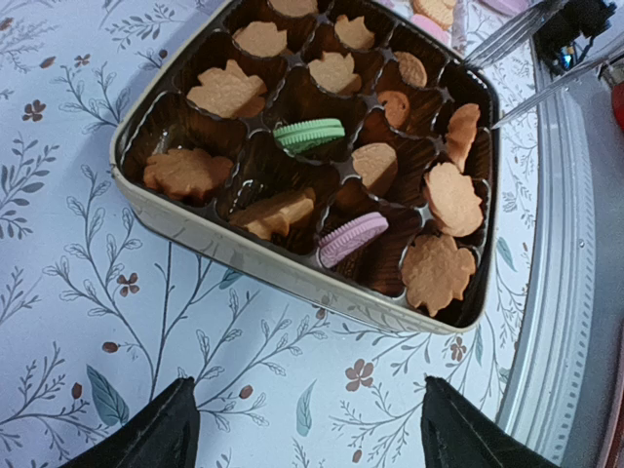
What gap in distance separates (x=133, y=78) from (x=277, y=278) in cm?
15.0

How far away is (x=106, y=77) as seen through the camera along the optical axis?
16.4 centimetres

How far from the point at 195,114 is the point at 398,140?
0.336 ft

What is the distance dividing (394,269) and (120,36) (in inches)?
8.82

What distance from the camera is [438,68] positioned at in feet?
0.65

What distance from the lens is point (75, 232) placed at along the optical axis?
0.14 m

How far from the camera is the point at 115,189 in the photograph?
0.15 metres

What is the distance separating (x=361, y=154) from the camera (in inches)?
6.52

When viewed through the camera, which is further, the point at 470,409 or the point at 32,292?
the point at 32,292

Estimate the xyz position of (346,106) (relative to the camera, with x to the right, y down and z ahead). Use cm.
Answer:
(1.8, -6.1, 15.7)

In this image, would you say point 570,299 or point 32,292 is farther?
point 570,299

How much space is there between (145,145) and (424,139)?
5.37 inches

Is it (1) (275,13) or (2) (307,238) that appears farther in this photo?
(1) (275,13)

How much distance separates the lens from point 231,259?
0.15 metres

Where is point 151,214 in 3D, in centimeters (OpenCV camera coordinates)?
(-6.5, -0.6, 12.6)

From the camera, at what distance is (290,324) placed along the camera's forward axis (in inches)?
6.64

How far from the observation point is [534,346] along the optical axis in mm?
229

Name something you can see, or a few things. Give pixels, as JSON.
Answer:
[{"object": "tin", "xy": [263, 263]}]
